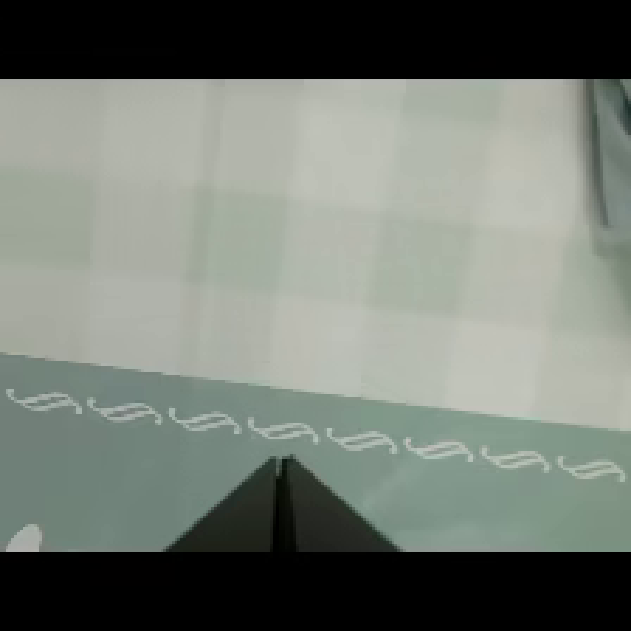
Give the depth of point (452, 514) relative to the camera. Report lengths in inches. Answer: Around 12.1 inches.
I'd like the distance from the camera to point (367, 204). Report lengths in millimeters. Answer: I'd say 280 millimeters.
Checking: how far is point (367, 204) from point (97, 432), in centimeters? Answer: ~15.9 centimeters
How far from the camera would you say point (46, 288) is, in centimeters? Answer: Maybe 28.3 centimeters.
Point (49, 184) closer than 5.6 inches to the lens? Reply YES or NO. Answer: NO
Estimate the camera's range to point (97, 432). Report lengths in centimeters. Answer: Roughly 29.6 centimeters from the viewpoint.
